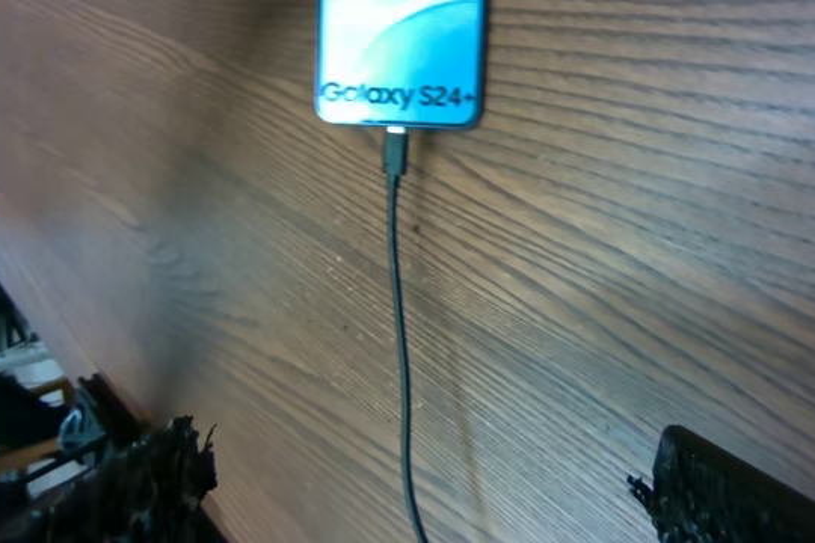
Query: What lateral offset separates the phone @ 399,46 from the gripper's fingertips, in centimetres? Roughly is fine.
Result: Left: 2 cm
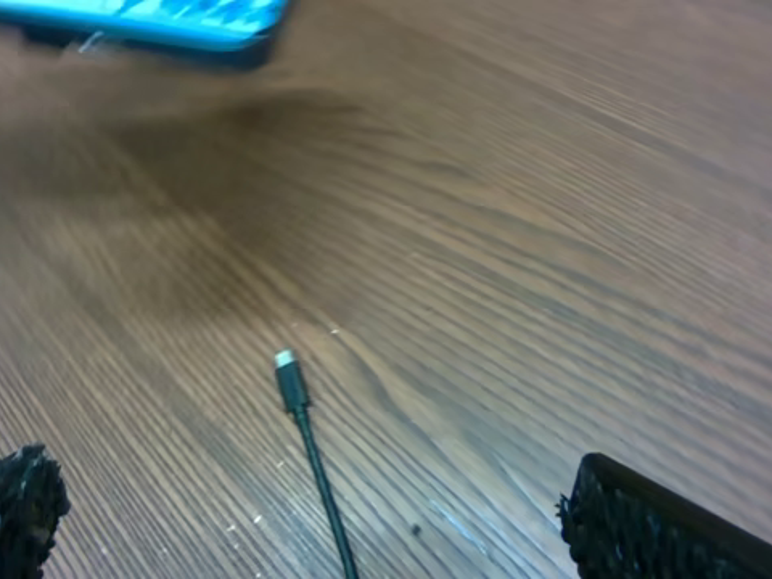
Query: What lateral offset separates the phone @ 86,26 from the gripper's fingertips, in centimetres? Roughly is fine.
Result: Left: 8 cm
